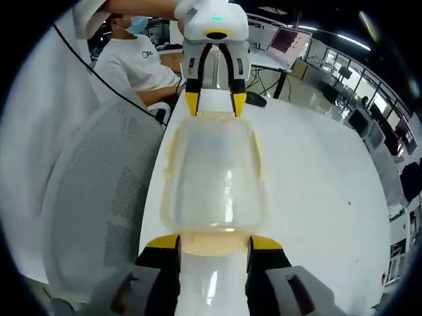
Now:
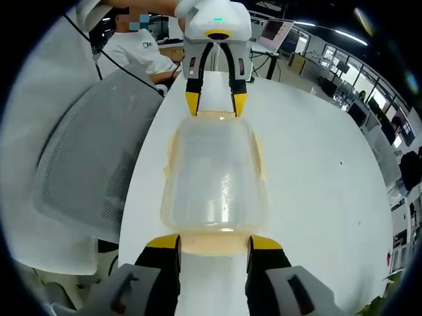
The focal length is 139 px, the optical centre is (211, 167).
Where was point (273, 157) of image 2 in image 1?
[287, 212]
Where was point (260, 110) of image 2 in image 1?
[276, 148]
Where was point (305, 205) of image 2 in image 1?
[311, 257]
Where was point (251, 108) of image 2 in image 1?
[266, 146]
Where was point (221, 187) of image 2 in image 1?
[237, 262]
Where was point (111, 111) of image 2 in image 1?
[105, 163]
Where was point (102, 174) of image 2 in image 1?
[109, 240]
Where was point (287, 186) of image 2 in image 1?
[297, 242]
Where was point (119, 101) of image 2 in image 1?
[113, 146]
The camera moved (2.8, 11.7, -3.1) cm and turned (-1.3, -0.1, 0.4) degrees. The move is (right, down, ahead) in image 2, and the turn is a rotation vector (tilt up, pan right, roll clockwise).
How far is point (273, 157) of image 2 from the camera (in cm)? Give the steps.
Same point in image 1: (287, 212)
Lens distortion: too large to triangulate
Depth by eye ≈ 29.8 cm
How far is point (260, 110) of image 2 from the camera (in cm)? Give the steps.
Same point in image 1: (276, 148)
Lens distortion: too large to triangulate
Depth by eye ≈ 39.2 cm
